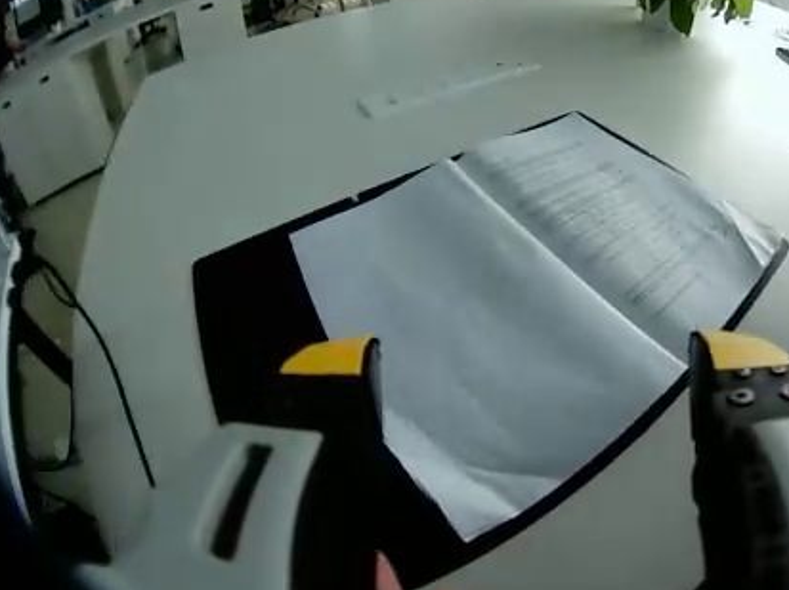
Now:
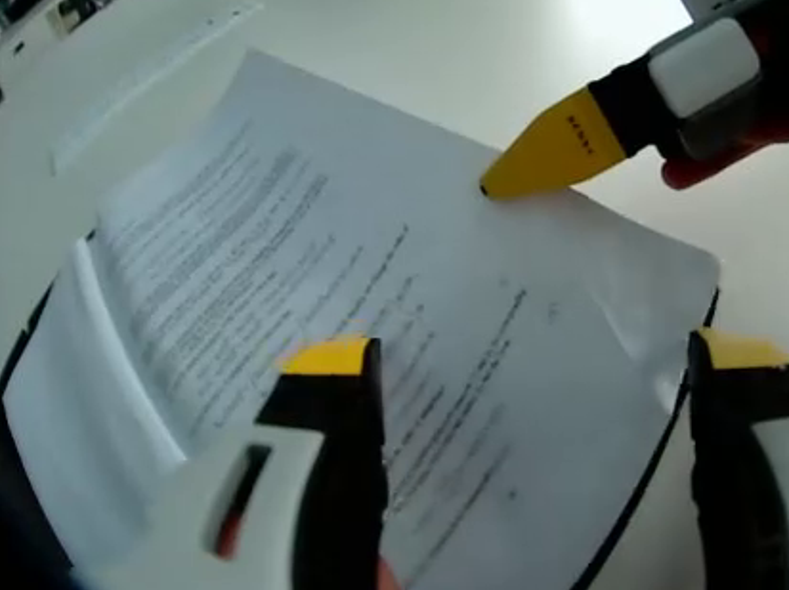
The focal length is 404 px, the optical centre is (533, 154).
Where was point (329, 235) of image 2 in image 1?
[638, 190]
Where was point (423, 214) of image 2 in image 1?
[678, 191]
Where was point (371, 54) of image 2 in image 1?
[633, 119]
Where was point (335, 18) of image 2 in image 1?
[602, 91]
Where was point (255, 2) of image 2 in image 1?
[532, 62]
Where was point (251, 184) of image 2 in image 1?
[588, 163]
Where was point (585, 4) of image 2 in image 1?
[746, 114]
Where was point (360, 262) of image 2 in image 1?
[654, 201]
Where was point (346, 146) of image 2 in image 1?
[636, 159]
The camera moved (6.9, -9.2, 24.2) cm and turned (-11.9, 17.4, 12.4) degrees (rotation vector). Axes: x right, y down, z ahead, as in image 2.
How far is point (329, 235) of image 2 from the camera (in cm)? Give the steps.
In image 1: (638, 190)
Lens distortion: too large to triangulate
Estimated depth ≈ 15.9 cm
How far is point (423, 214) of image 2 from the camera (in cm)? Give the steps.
In image 1: (678, 191)
Lens distortion: small
Without the rotation = (678, 191) rotated by (11.9, -17.4, -12.4) degrees = (546, 90)
Disparity in y = 90 - 214 = -124 px
Pixels from centre = 90 - 154 = -64 px
Depth = (focal length · move down - pixels from centre · move ahead) / disparity = (404 · (-9.2) - (-64) · 24.2) / (-124) = (-3716.8 - (-1548.8)) / (-124) = -2168 / (-124) = 17.5 cm
